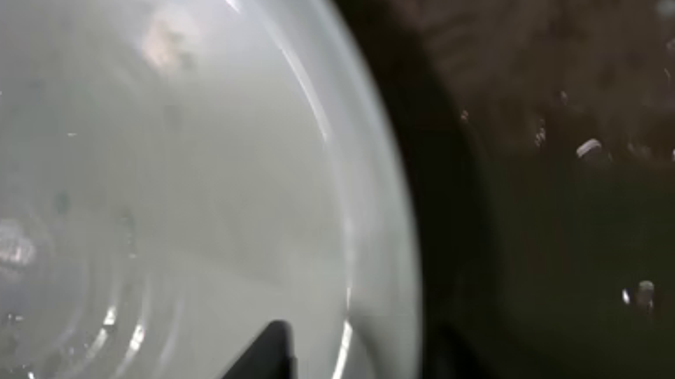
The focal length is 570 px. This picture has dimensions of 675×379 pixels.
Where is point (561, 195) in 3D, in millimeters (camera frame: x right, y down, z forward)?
(41, 1, 103)

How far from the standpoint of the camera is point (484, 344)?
11.1 cm

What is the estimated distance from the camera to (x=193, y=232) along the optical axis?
0.121 metres

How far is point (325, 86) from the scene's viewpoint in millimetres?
109

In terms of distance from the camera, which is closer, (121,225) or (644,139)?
(644,139)

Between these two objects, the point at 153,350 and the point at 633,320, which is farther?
the point at 153,350

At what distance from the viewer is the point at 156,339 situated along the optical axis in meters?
0.127

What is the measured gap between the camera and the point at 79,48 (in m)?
0.119

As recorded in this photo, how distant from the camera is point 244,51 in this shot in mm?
111

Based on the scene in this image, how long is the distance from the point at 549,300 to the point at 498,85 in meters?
0.042

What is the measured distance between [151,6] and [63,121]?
0.032 metres

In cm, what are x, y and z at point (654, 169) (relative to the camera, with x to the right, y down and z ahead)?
(5.7, -0.4, 9.9)

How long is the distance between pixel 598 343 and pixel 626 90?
0.047 m

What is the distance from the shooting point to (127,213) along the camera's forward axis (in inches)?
4.85

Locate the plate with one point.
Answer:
(69, 141)

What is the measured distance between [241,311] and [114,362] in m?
0.032

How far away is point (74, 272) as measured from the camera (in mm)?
128
